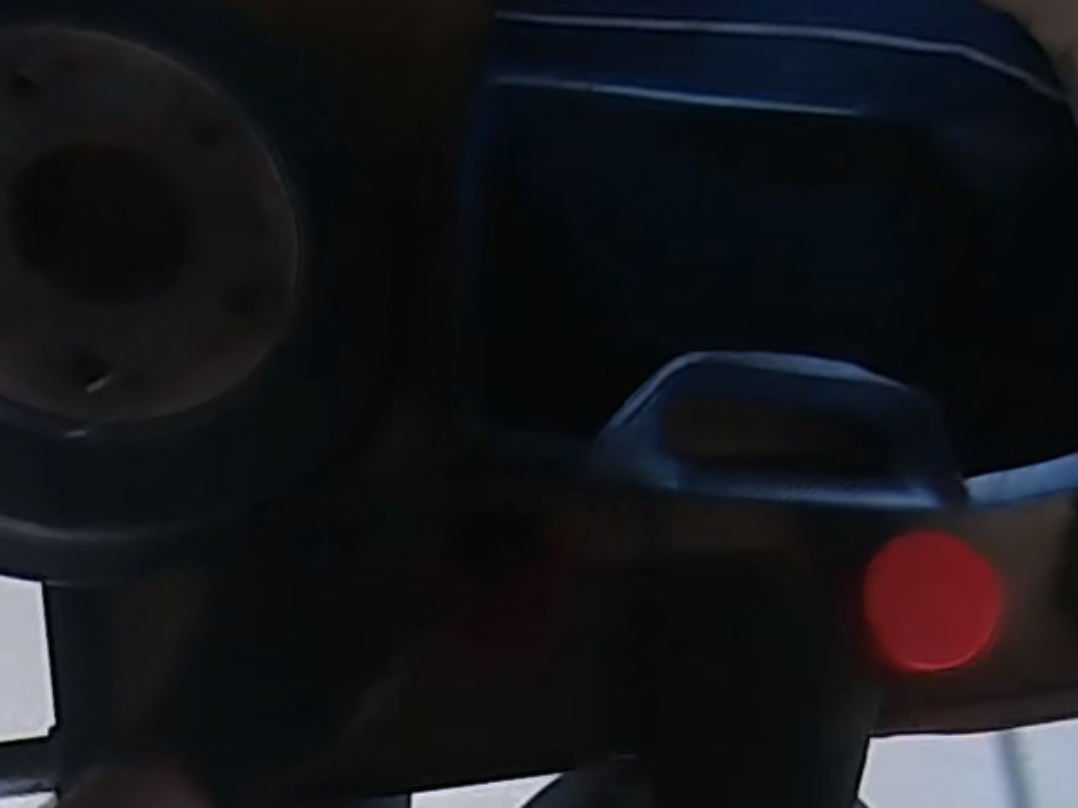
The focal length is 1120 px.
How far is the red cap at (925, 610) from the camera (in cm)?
50.0
